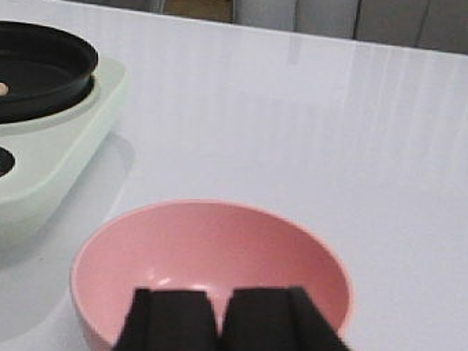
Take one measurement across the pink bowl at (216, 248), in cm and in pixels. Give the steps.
Real size ~ 13.5 cm
Edge pixels: (72, 287), (334, 256)
Size in pixels = sqrt((334 - 72)**2 + (287 - 256)**2) = 264 px
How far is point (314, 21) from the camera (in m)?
1.303
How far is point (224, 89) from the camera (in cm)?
69.8
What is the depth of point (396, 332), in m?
0.390
